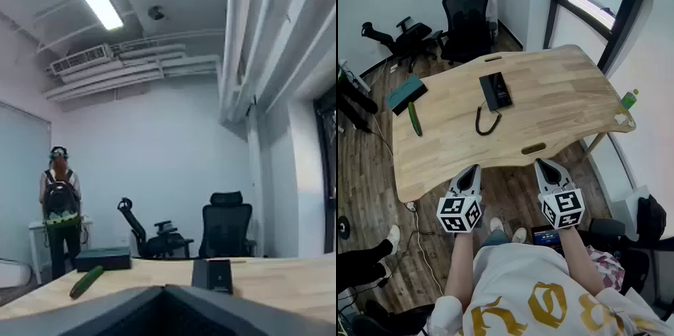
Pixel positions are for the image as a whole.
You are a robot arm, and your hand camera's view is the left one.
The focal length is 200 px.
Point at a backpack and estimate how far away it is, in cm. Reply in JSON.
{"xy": [60, 203], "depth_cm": 169.4}
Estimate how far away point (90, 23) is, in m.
2.105
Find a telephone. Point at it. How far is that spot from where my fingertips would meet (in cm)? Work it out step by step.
Where the fingertips would meet: at (151, 281), depth ≈ 10.7 cm
Telephone: at (213, 274), depth ≈ 55.3 cm
Forward = object depth - fingertip depth = 55.3 - 10.7 = 44.6 cm
Right of the fingertips ≈ 15.4 cm
Down from the fingertips ≈ 20.1 cm
Straight-line distance = sqrt(forward^2 + right^2 + down^2) = sqrt(44.6^2 + 15.4^2 + 20.1^2) = 51.3 cm
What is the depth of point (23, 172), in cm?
248.6
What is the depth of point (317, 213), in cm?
140.6
